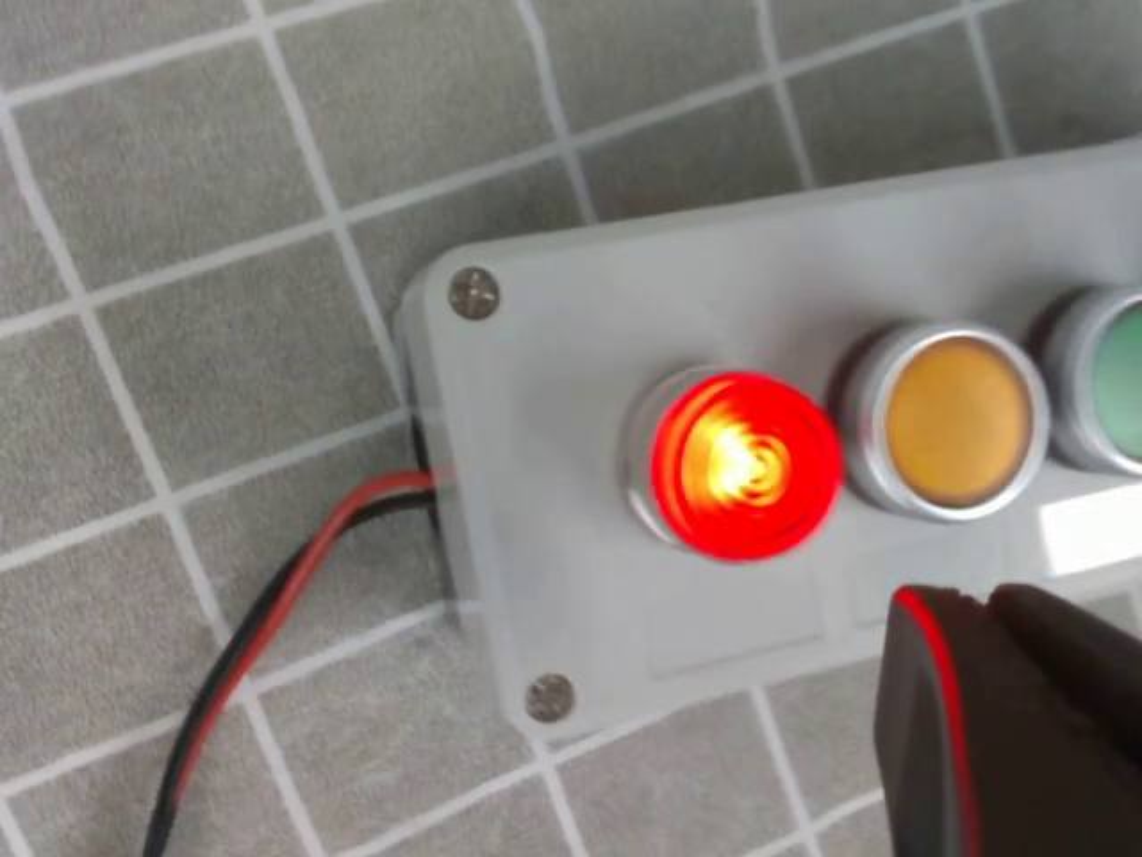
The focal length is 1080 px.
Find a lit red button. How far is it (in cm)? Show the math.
Pixel: (741, 465)
Edges: (650, 466), (843, 466)
Apparent size = 843 - 650 = 193 px
Actual size ≈ 2.5 cm
Depth = focal length * actual size / apparent size = 1080 * 2.5 / 193 = 14.0 cm
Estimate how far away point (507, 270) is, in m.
0.144
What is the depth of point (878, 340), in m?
0.155
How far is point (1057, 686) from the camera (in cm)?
9.5
